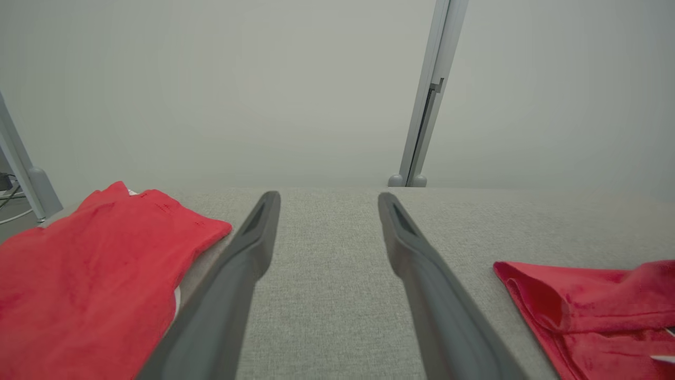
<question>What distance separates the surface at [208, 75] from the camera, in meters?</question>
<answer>0.557 meters</answer>
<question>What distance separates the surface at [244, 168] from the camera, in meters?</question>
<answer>0.672 meters</answer>
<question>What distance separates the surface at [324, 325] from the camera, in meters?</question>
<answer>0.198 meters</answer>
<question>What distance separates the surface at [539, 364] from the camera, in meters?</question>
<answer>0.178 meters</answer>
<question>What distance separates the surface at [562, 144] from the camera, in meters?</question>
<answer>0.707 meters</answer>
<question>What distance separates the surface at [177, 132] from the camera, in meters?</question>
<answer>0.612 meters</answer>
